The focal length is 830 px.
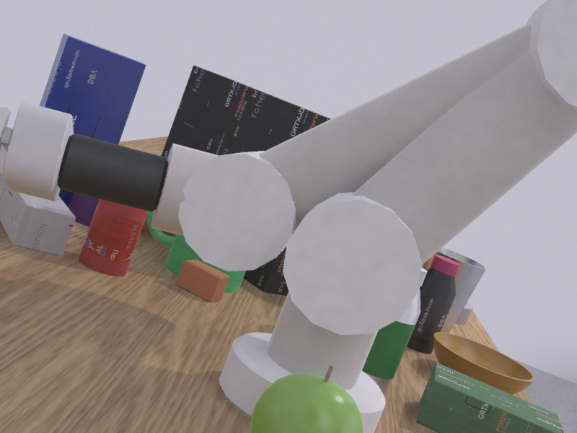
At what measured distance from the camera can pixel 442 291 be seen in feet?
2.935

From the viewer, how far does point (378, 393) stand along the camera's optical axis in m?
0.591

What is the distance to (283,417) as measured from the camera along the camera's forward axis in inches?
18.21

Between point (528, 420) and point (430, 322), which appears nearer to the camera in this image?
point (528, 420)

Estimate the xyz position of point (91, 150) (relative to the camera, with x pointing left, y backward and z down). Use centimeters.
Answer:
(14.8, -62.5, -5.0)

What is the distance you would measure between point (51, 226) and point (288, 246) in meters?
0.293

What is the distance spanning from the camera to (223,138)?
100.9 centimetres

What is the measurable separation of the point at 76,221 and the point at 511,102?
1.737 feet

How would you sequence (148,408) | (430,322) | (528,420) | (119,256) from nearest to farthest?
(148,408) → (528,420) → (119,256) → (430,322)

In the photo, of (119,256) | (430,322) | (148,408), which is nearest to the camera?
(148,408)

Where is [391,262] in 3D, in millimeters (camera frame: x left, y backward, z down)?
(-66, -532, 29)

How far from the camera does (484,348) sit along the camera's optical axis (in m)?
0.898

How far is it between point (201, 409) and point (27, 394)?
11.8 cm

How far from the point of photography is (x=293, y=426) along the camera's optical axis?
459mm

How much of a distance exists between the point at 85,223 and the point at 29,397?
44.6 cm

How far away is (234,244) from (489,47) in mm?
231

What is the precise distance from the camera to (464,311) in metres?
1.136

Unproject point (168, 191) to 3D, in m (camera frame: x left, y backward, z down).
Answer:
(0.090, -0.623, -0.019)

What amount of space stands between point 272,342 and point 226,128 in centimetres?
47.2

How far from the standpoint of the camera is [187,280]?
79.6 centimetres

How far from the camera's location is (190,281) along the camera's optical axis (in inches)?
31.26

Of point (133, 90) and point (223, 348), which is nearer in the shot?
point (223, 348)
